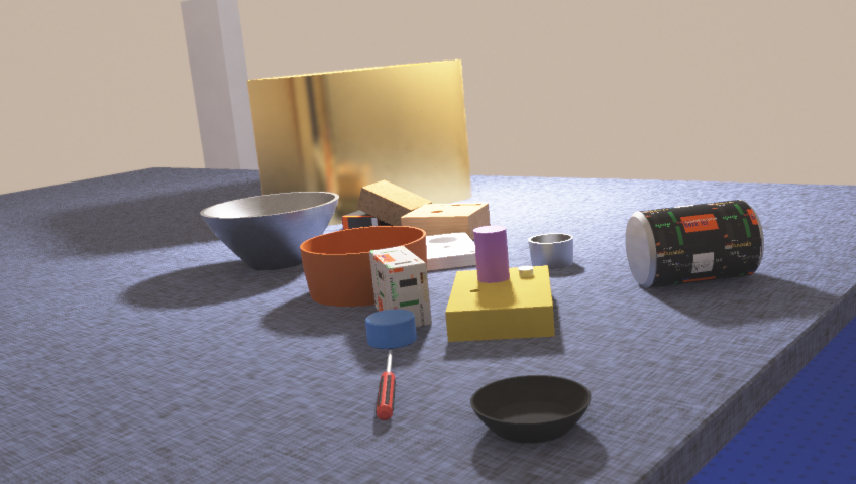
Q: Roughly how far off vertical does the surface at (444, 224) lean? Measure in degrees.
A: 0
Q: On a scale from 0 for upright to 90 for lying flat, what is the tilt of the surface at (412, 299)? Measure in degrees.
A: 0
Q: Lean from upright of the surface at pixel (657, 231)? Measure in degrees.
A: 39
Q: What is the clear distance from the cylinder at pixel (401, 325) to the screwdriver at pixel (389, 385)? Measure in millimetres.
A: 22
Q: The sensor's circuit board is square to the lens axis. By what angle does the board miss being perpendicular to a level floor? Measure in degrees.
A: 12
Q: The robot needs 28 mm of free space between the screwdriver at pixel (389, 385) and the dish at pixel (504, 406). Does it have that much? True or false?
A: True
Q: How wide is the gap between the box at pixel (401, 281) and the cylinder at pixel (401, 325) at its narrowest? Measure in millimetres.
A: 4
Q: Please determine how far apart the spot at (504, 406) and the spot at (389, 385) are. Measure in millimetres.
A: 87
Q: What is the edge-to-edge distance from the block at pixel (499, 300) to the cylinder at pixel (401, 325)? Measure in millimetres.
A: 28
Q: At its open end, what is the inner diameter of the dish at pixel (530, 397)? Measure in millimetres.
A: 73
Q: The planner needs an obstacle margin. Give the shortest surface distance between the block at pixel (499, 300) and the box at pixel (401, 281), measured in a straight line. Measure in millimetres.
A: 18
